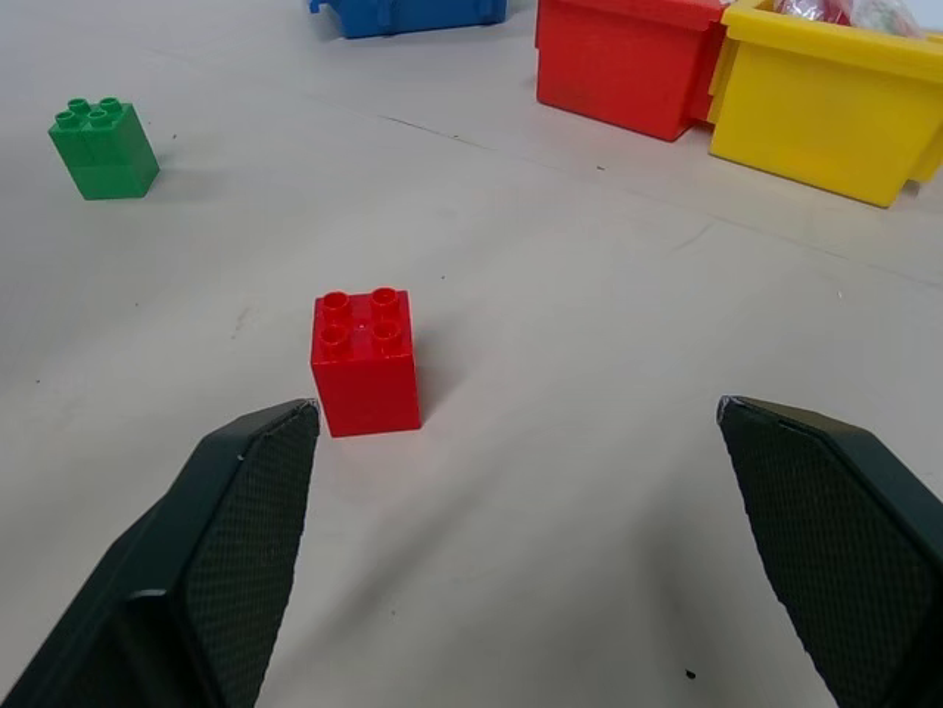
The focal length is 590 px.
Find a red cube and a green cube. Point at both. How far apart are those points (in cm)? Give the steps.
Red cube: pixel (364, 363), depth ≈ 16.5 cm
Green cube: pixel (102, 146), depth ≈ 27.2 cm
Difference across the image ≈ 17.4 cm
Depth difference = 27.2 - 16.5 = 10.7 cm
Straight-line distance = √(difference across the image² + depth difference²) = √(17.4² + 10.7²) = 20.4 cm
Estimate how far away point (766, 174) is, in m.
0.32
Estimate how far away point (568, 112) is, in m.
0.36
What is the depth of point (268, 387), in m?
0.20
